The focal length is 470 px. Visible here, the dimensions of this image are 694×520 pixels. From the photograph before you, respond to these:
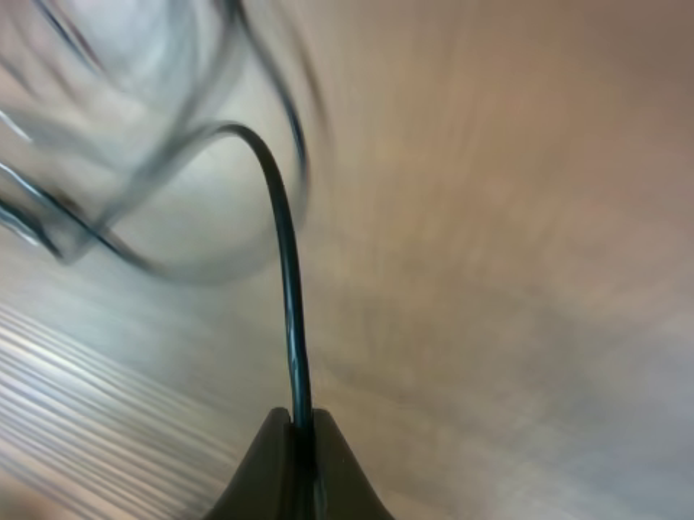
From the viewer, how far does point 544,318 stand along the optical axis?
9.32 inches

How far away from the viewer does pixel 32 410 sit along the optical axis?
289 millimetres

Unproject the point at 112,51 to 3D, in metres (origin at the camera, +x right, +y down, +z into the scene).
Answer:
(-0.133, -0.118, 0.252)

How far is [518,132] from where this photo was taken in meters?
0.228

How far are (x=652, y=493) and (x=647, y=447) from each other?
0.024 meters

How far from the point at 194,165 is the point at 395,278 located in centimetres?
12.5

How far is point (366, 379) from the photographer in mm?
253

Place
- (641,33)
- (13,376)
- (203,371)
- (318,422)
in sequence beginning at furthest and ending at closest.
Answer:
(13,376) > (203,371) > (641,33) > (318,422)

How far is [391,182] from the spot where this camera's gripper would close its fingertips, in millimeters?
165

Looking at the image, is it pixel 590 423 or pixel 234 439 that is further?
pixel 234 439

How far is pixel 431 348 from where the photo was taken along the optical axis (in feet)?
0.809

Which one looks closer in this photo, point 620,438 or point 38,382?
point 620,438

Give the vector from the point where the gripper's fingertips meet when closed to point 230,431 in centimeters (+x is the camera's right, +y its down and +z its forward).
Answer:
(-5.9, 6.6, 17.5)

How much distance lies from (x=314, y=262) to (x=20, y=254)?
0.190 metres

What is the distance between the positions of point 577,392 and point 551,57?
0.523 ft

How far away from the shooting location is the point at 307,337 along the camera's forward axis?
10.04 inches

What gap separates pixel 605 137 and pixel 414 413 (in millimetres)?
162

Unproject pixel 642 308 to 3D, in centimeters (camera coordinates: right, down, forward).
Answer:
(13.6, 2.2, 23.0)

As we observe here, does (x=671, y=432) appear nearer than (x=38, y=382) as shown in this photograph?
Yes

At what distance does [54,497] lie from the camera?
0.969 feet

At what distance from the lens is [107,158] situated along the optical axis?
0.260 m

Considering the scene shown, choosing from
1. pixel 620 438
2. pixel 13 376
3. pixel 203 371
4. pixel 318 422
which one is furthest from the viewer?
pixel 13 376

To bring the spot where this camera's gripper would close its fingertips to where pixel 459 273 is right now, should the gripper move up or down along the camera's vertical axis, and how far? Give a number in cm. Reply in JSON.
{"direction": "up", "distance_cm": 2.8}

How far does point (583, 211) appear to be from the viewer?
22.8 cm

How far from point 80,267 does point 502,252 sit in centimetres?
24.0

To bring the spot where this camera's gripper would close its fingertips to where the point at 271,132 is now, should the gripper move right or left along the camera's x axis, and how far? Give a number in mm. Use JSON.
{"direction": "left", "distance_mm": 31}

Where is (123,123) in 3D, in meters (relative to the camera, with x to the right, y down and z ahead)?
(-0.128, -0.078, 0.256)
